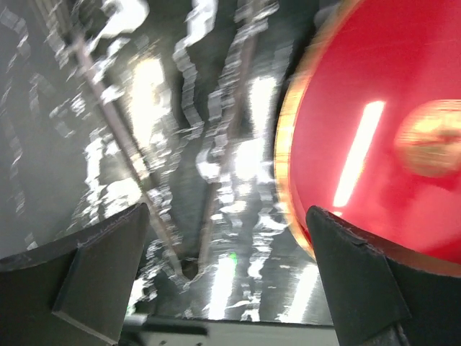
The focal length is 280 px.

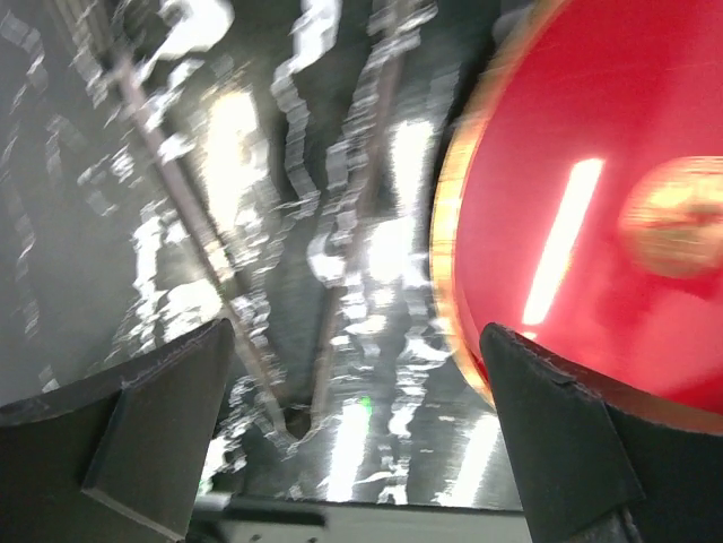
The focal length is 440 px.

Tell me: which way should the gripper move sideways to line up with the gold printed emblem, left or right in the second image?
right
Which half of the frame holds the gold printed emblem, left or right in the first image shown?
right
